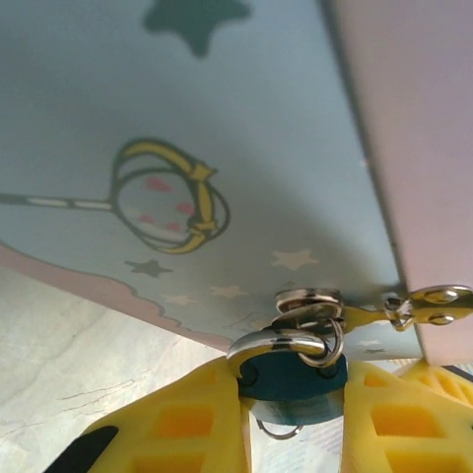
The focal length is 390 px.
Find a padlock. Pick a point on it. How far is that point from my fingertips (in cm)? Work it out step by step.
Where the fingertips would meet: pixel (293, 384), depth ≈ 9.3 cm
Padlock: pixel (292, 378), depth ≈ 7.9 cm
Ahead = object depth − fingertip depth = 7.9 − 9.3 = -1.4 cm
Right of the fingertips ≈ 0.0 cm
Down from the fingertips ≈ -0.6 cm
Total distance = √(ahead² + right² + down²) = √((-1.4)² + 0.0² + (-0.6)²) = 1.5 cm
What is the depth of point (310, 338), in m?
0.074
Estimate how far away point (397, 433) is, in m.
0.063
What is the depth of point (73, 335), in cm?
12.4
